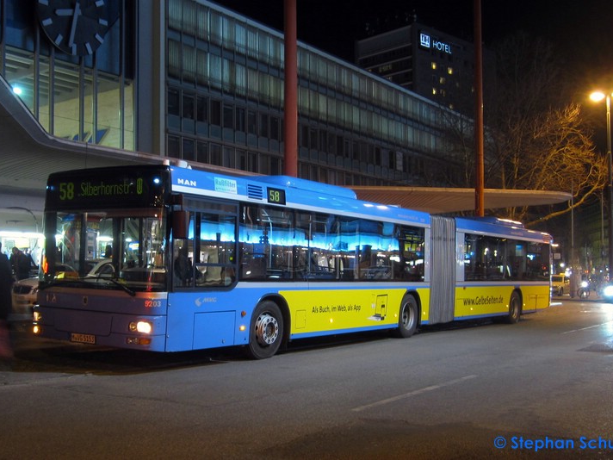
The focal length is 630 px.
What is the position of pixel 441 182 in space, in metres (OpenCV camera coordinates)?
(8.33, -2.96, 38.95)

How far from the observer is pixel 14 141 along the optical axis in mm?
14682

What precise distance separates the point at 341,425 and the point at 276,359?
4828mm

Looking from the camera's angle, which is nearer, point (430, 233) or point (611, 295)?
point (430, 233)

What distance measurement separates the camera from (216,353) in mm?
12016

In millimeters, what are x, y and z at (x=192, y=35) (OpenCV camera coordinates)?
(-7323, -12461, 40085)

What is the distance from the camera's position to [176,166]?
9.81 metres

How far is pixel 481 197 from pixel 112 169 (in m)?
17.1

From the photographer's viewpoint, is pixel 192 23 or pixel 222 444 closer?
pixel 222 444

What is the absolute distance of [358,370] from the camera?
33.5 feet

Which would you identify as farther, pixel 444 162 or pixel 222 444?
pixel 444 162

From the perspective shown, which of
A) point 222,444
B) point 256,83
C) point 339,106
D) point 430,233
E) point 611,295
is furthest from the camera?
point 339,106

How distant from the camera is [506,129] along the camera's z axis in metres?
34.5

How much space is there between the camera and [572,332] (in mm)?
16953

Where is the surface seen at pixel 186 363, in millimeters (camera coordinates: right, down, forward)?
(-2077, 2315, 10798)

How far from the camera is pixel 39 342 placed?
12.2 metres

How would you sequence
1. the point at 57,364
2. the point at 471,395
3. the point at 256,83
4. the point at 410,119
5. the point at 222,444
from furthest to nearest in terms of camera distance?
the point at 410,119
the point at 256,83
the point at 57,364
the point at 471,395
the point at 222,444

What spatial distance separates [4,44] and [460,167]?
25.1m

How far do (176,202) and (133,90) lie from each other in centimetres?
2840

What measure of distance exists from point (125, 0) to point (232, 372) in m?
30.1

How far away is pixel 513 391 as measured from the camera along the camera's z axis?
28.0ft

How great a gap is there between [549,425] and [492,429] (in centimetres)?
69

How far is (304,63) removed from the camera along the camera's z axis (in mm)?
50381
